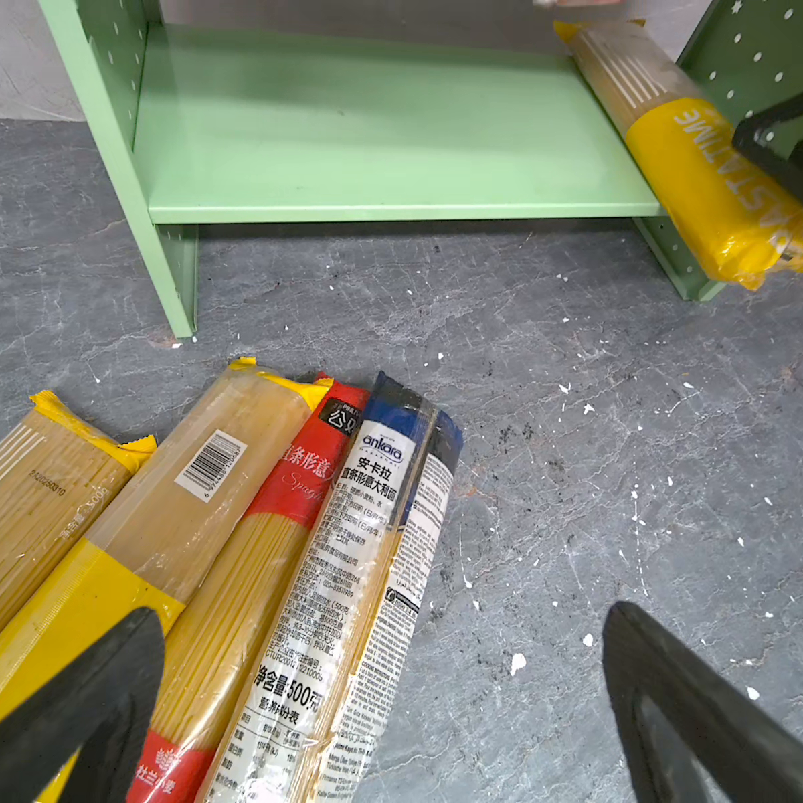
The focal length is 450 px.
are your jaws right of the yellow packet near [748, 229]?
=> no
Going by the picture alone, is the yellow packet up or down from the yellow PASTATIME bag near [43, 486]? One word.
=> up
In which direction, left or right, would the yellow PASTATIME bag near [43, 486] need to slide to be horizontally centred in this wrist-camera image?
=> right
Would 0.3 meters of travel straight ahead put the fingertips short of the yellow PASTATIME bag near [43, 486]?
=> no
